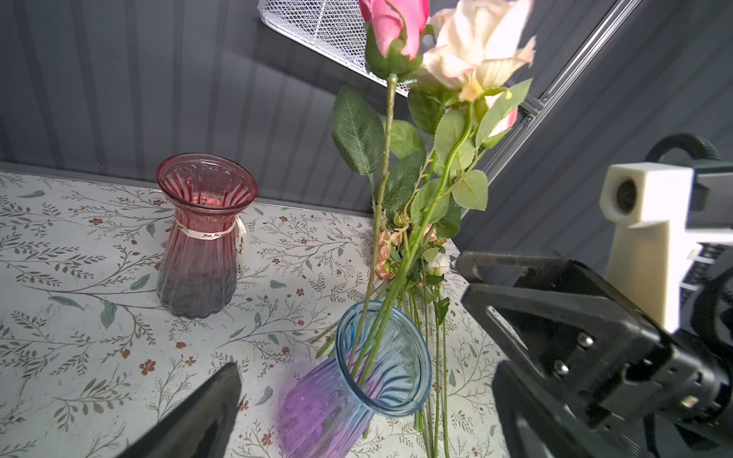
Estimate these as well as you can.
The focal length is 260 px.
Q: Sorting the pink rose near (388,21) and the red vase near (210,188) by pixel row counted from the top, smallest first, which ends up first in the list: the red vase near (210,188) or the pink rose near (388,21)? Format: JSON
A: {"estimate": "the pink rose"}
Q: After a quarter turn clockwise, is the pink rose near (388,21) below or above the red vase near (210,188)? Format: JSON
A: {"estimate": "below"}
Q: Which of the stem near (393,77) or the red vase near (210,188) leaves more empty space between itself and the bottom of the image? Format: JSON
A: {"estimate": "the stem"}
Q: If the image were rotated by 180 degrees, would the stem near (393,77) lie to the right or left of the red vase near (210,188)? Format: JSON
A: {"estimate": "left"}
